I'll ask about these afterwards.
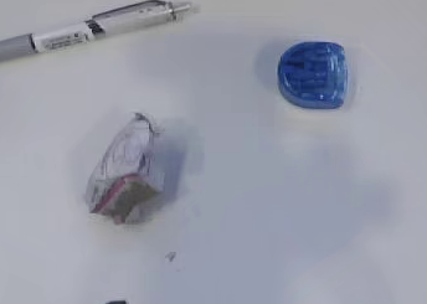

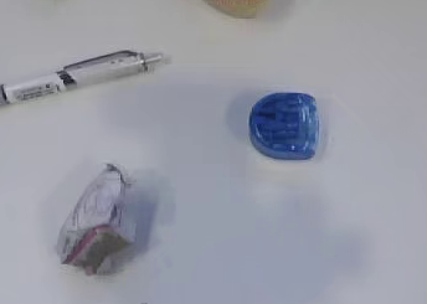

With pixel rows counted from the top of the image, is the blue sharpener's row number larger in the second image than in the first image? yes
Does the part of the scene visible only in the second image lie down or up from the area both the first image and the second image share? up
